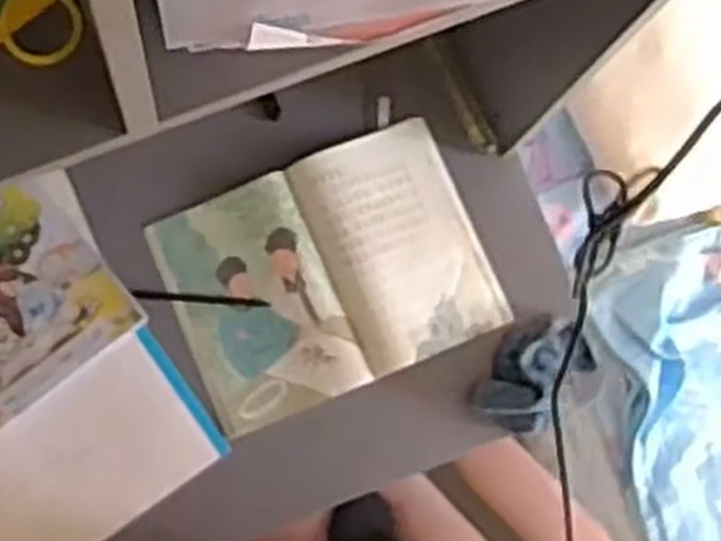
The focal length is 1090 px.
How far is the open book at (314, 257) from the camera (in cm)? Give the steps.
Edges: (186, 342), (472, 219)
Physical size ≈ 31.6 cm
Size in pixels = √((472 − 186)² + (342 − 219)²) = 311 px
Distance from the camera = focal length × physical size ÷ size in pixels = 1090 × 31.6 ÷ 311 = 110.8 cm
